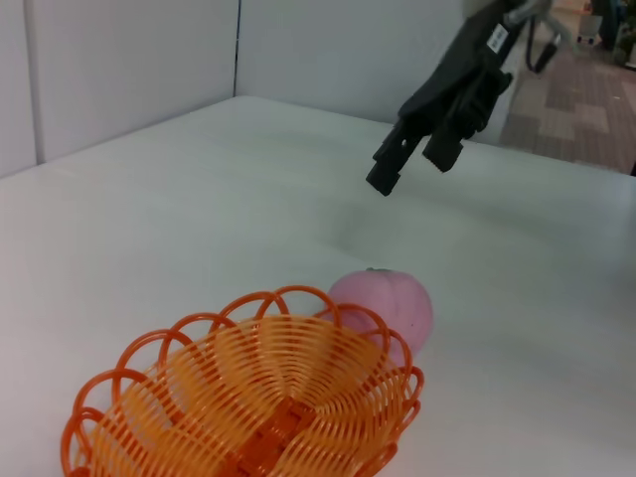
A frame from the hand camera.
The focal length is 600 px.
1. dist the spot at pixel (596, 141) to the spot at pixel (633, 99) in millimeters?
1139 millimeters
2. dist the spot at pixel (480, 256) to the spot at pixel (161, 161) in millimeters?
335 millimeters
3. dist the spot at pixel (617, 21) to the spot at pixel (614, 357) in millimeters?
4452 millimeters
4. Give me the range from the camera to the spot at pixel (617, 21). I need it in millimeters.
4135 millimeters
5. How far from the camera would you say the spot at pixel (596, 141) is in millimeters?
2664 millimeters
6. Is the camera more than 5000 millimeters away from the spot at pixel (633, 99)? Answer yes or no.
no
